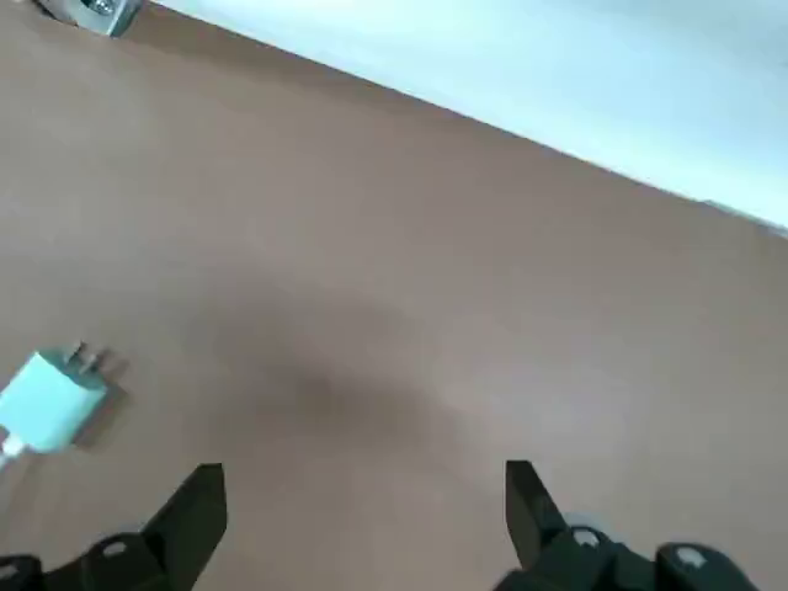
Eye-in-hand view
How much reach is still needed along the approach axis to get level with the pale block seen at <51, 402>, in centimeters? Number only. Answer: 11.7
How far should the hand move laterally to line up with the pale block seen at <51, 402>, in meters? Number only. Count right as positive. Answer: -0.192
